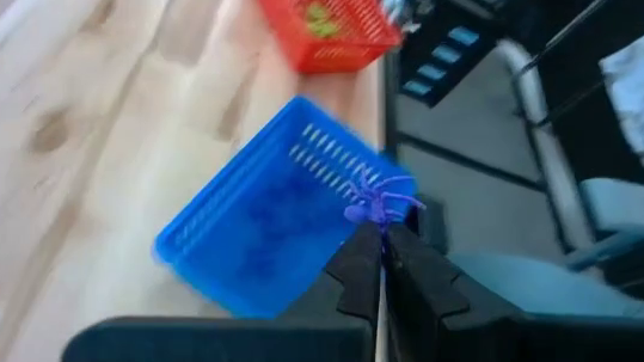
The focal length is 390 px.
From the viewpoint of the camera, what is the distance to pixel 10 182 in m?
0.241

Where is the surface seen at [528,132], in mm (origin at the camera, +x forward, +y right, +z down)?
(2127, 1184, -281)

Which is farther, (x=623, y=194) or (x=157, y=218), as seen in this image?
(x=623, y=194)

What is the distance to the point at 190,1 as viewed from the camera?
0.374 metres

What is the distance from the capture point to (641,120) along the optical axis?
1602 mm

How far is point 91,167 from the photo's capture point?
10.37 inches

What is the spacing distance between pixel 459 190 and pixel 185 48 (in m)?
1.494

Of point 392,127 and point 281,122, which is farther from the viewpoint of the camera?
point 392,127

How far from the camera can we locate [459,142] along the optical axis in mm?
1805

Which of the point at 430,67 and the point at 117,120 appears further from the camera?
the point at 430,67

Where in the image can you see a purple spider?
(379, 200)

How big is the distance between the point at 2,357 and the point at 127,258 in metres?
0.070

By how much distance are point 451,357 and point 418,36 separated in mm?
637

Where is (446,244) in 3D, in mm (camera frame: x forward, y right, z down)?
(284, 93, 47)

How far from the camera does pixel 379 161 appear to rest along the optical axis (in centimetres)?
29.2

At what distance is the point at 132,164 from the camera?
0.904 feet

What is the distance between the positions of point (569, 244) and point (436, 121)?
2.817 feet

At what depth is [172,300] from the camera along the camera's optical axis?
245 mm
